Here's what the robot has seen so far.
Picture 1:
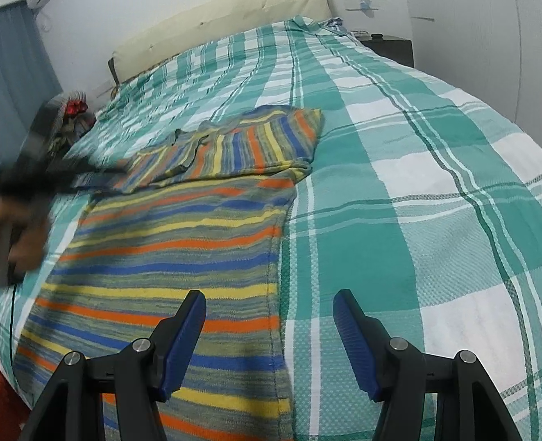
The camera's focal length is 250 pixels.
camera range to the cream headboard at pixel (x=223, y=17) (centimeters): 125.8
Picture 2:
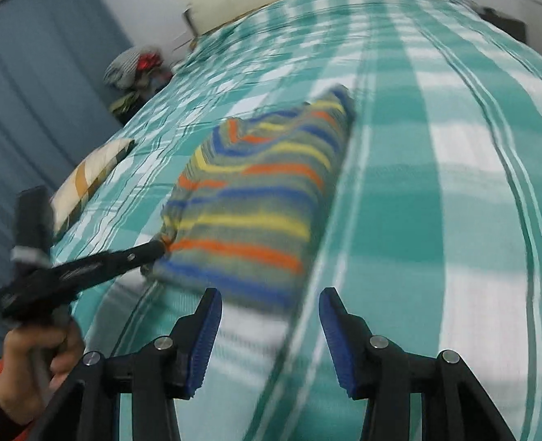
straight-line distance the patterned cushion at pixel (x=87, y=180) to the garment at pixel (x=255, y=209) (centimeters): 63.7
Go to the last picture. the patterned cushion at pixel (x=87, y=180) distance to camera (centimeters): 57.2
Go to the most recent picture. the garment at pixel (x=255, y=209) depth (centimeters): 19.8
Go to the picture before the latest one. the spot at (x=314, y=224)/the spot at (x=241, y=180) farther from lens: spot at (x=241, y=180)
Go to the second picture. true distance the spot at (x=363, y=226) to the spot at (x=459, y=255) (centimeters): 7.4
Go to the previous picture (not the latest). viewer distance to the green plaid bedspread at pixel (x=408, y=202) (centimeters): 21.2
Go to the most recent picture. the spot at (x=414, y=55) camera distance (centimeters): 35.9
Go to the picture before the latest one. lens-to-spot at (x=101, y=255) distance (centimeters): 26.9
